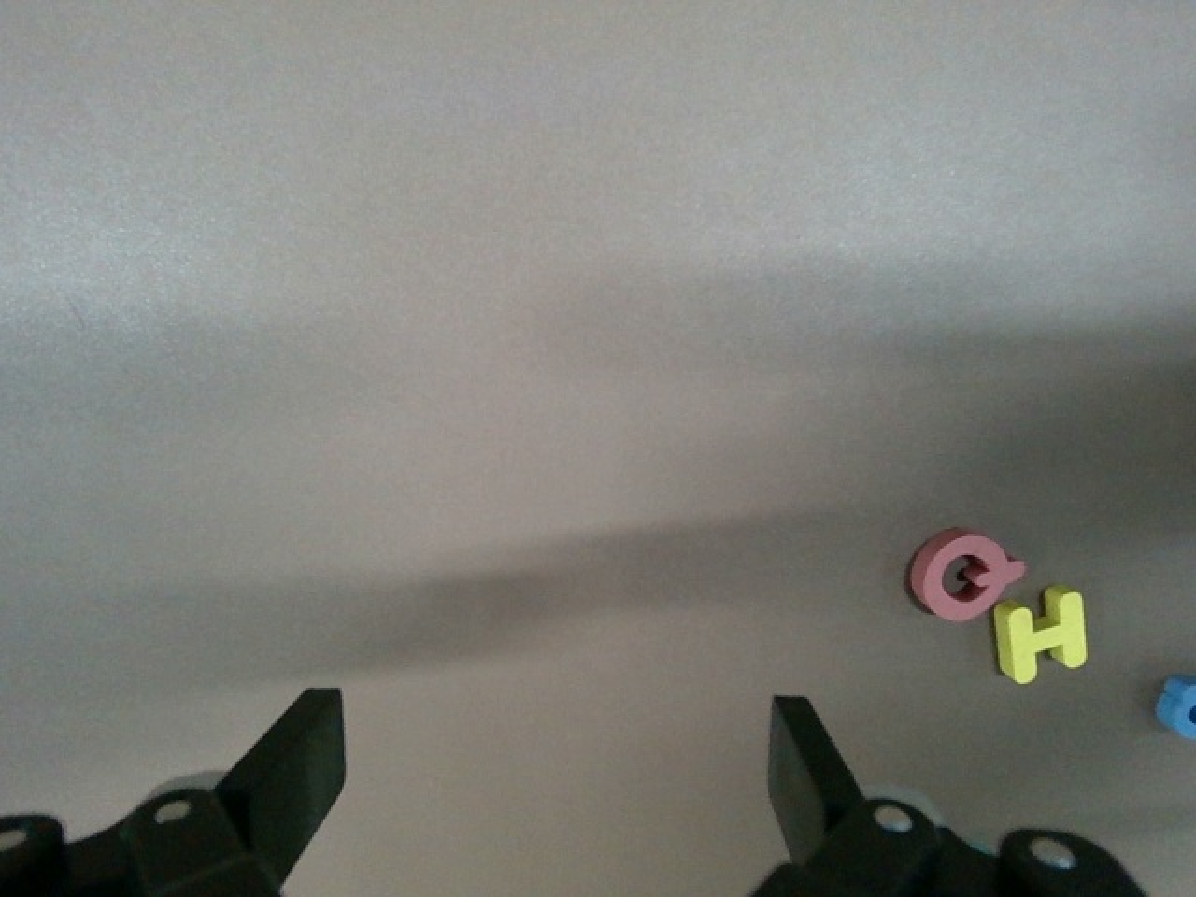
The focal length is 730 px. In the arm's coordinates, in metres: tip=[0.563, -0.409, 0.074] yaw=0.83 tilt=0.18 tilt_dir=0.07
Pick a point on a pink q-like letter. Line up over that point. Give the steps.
Pink q-like letter: pixel (991, 570)
Where the gripper would land: (541, 593)
Error right in the picture: about 0.159 m
Error up in the picture: about -0.001 m
Picture right, in the arm's axes = (cos(yaw), sin(yaw)) = (cos(0.83), sin(0.83)) = (0.675, 0.738)
Picture up, in the arm's axes = (-sin(yaw), cos(yaw)) = (-0.738, 0.675)
Move = error right * picture right + error up * picture up = 0.159 * (0.675, 0.738) + (-0.001) * (-0.738, 0.675) = (0.108, 0.117) m
New position = tip + move = (0.563, -0.409) + (0.108, 0.117) = (0.671, -0.292) m
Distance to move = sqrt(0.108^2 + 0.117^2) = 0.159 m
Lined up before the move (within 0.02 m)? 0.159 >= 0.02, so no
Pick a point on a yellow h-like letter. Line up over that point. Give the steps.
Yellow h-like letter: pixel (1056, 634)
Where the gripper would land: (541, 593)
Error right in the picture: about 0.188 m
Error up in the picture: about -0.027 m
Picture right, in the arm's axes = (cos(yaw), sin(yaw)) = (cos(0.83), sin(0.83)) = (0.675, 0.738)
Picture up, in the arm's axes = (-sin(yaw), cos(yaw)) = (-0.738, 0.675)
Move = error right * picture right + error up * picture up = 0.188 * (0.675, 0.738) + (-0.027) * (-0.738, 0.675) = (0.147, 0.121) m
New position = tip + move = (0.563, -0.409) + (0.147, 0.121) = (0.710, -0.288) m
Distance to move = sqrt(0.147^2 + 0.121^2) = 0.190 m
Lined up before the move (within 0.02 m)? 0.190 >= 0.02, so no
